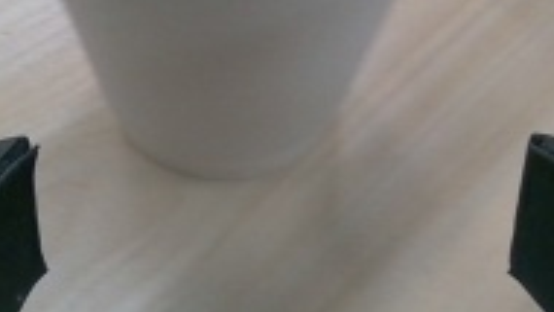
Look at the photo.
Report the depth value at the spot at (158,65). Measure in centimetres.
11.3 centimetres.
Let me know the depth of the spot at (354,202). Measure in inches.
6.2 inches.
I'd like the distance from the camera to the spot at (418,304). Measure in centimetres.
14.4 centimetres.
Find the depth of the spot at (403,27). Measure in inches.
7.4 inches.
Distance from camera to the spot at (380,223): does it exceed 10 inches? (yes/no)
No.
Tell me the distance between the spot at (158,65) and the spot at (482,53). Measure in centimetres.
10.9 centimetres.
